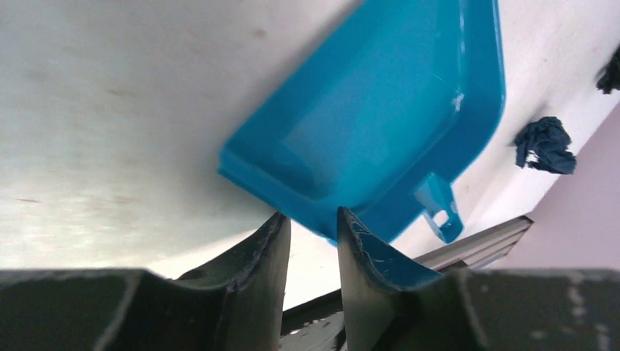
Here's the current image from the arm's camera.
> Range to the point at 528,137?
The depth is 26.1 centimetres.
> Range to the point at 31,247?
The depth is 9.3 centimetres.
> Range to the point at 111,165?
The depth is 9.3 centimetres.
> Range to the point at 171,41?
The depth is 8.3 centimetres.
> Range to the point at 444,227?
The depth is 21.2 centimetres.
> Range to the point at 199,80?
The depth is 9.3 centimetres.
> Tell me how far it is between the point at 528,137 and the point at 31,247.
I get 31.9 centimetres.
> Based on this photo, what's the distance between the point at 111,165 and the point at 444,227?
Roughly 19.5 centimetres in a straight line.
